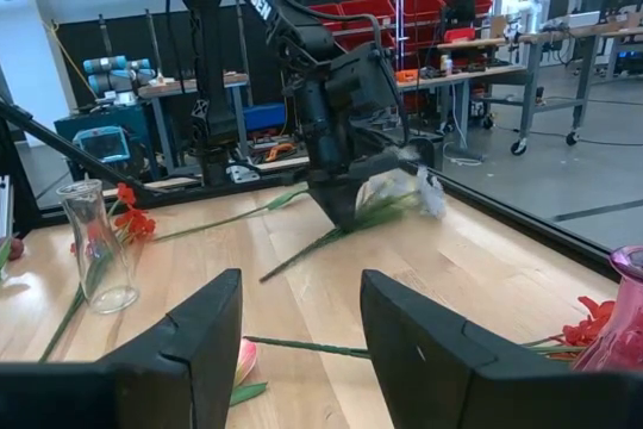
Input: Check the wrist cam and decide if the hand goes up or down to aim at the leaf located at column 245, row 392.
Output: Down.
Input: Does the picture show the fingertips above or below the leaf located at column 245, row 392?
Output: Above.
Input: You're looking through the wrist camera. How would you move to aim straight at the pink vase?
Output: 15.0cm right, 6.5cm down.
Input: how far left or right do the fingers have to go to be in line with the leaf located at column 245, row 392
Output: 2.8cm left.
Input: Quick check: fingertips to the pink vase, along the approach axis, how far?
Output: 4.8cm.
